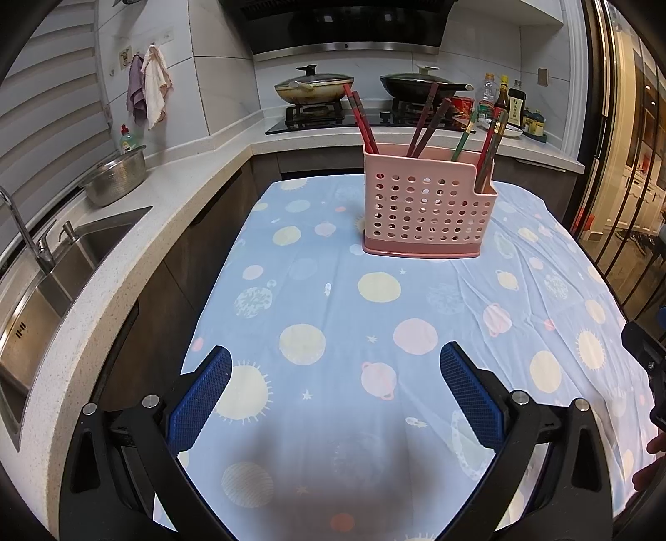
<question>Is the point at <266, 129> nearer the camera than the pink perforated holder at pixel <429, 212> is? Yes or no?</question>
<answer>no</answer>
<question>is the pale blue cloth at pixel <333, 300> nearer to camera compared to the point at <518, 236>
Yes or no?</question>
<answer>yes</answer>
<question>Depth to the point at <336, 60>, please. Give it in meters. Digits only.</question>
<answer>0.936</answer>
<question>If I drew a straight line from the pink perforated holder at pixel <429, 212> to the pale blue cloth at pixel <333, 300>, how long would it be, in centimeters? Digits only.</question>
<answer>16.4</answer>
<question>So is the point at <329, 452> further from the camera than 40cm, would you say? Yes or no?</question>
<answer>no</answer>
